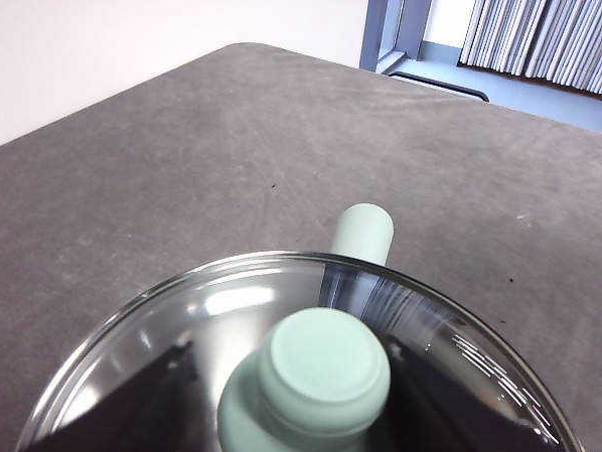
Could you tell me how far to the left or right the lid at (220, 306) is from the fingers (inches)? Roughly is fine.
1 in to the left
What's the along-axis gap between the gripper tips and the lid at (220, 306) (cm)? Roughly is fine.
4 cm
